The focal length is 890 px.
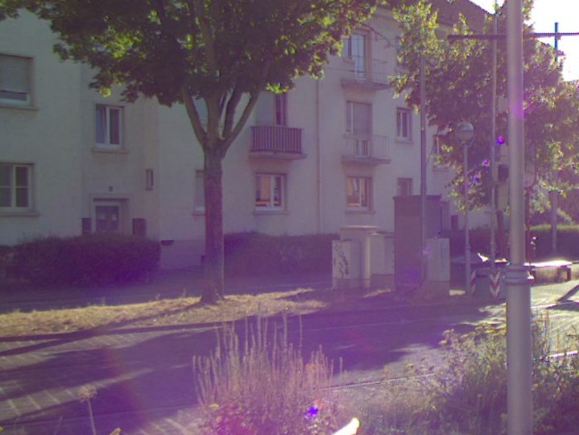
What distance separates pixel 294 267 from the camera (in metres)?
27.9

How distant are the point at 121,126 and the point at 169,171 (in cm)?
196

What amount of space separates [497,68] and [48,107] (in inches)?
509

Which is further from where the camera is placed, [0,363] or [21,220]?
[21,220]

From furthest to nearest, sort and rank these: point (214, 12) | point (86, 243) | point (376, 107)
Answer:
point (376, 107)
point (86, 243)
point (214, 12)

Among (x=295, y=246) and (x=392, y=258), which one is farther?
(x=295, y=246)

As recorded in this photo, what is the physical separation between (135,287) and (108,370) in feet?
41.9

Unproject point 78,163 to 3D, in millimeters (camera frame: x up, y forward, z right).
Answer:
(1537, 27449, -6037)

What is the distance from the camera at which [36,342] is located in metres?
12.8

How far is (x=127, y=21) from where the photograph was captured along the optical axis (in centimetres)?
1545

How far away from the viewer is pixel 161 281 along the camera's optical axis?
2478 centimetres

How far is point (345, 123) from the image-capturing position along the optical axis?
114 feet

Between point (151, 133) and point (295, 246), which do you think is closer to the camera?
point (295, 246)

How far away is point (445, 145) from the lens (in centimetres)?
2435

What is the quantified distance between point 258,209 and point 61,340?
19283 millimetres

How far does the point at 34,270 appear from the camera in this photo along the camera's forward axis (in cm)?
2230

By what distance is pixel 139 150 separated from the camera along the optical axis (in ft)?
96.6

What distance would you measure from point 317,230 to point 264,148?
4.22 meters

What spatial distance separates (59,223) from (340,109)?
12201 mm

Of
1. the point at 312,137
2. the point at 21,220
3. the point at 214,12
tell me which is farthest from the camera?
the point at 312,137

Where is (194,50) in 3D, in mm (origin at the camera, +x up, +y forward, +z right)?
(2886, 16422, -1637)

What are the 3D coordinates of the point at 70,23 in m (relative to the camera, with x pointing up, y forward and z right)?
(3.35, 16.79, -3.83)

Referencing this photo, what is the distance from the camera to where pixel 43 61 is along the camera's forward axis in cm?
2667
